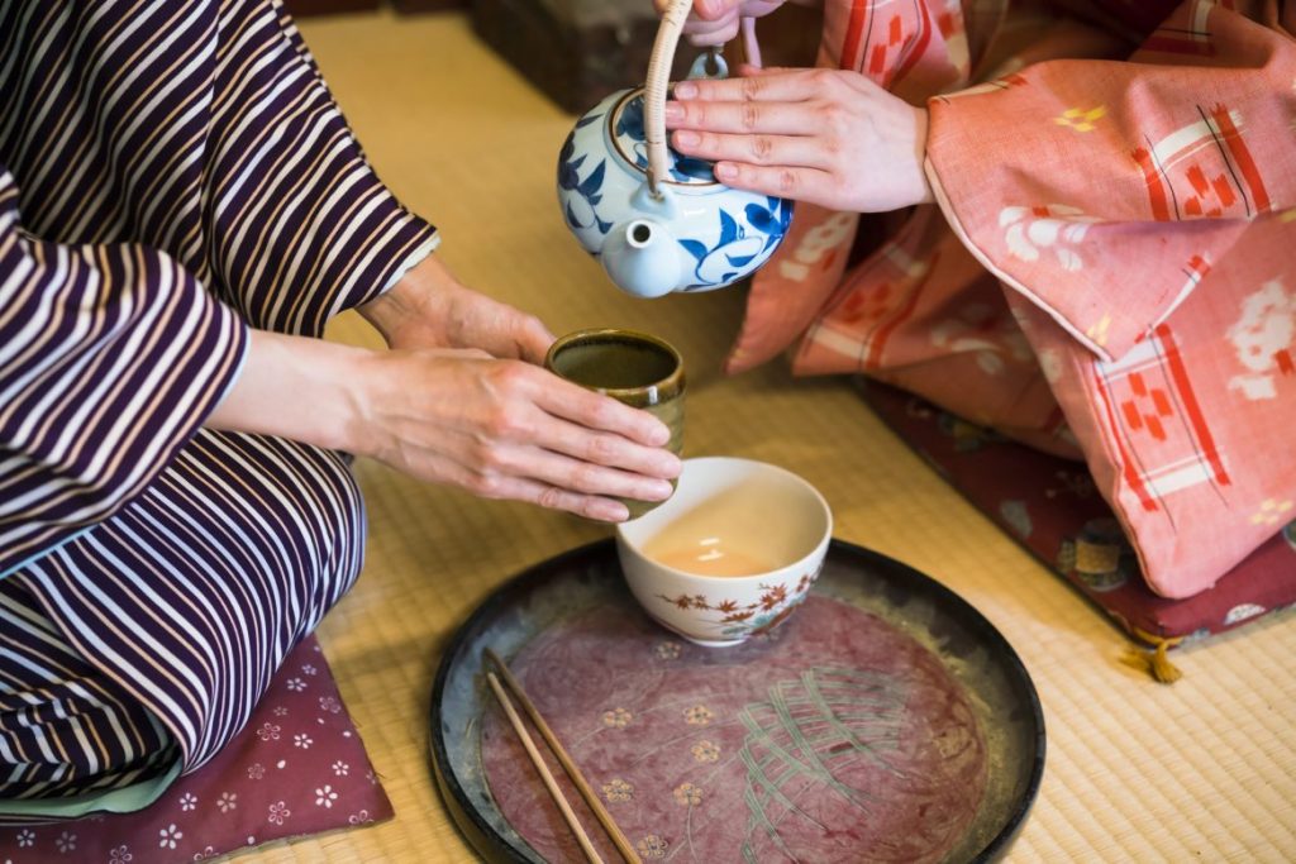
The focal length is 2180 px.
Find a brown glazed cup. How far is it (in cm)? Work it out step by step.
Pixel: (627, 378)
Endpoints: (582, 330), (684, 447)
Span in pixels = √((684 - 582)² + (447 - 330)²) = 155 px
True span ≈ 8.0 cm
Depth = focal length · true span / span in pixels = 2180 · 8.0 / 155 = 112.5 cm
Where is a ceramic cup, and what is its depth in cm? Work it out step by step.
Pixel: (725, 550)
Endpoints: (635, 595), (824, 501)
Span in pixels = √((824 - 635)² + (595 - 501)²) = 211 px
True span ≈ 12.5 cm
Depth = focal length · true span / span in pixels = 2180 · 12.5 / 211 = 129.1 cm
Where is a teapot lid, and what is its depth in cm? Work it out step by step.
Pixel: (638, 146)
Endpoints: (609, 111), (709, 185)
Span in pixels = √((709 - 609)² + (185 - 111)²) = 124 px
True span ≈ 6.6 cm
Depth = focal length · true span / span in pixels = 2180 · 6.6 / 124 = 116.0 cm
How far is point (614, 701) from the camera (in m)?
1.242
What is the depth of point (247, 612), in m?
1.164
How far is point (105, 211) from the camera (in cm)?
124.2
